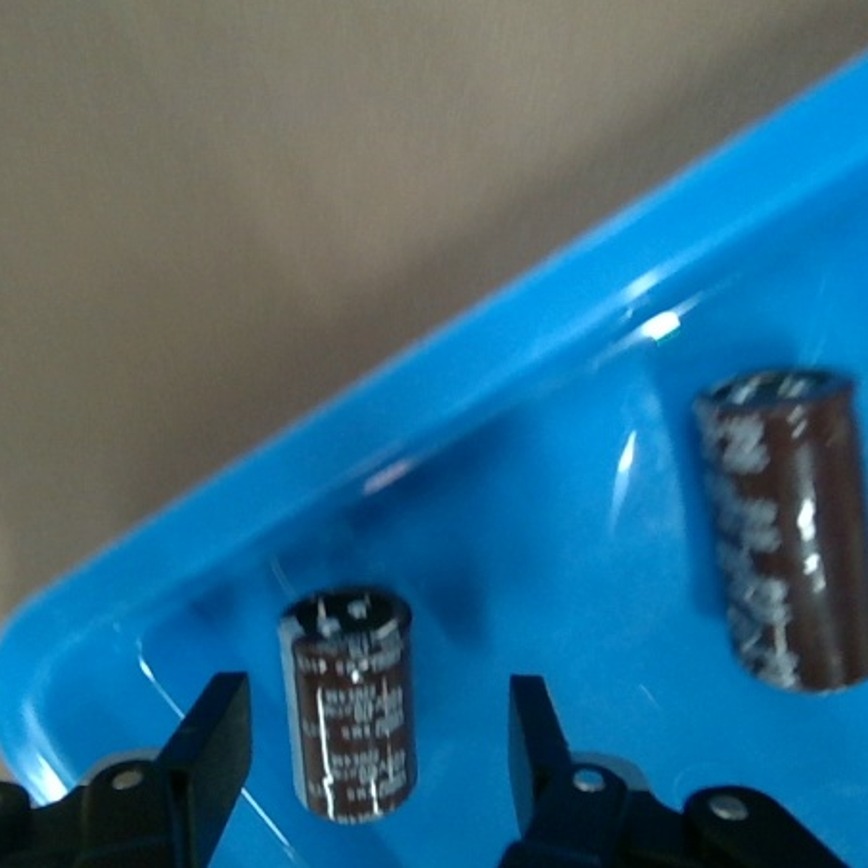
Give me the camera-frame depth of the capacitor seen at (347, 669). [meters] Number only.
0.157
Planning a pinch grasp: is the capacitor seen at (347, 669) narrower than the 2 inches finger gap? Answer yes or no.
Yes.
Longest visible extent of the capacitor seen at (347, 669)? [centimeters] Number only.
5.3
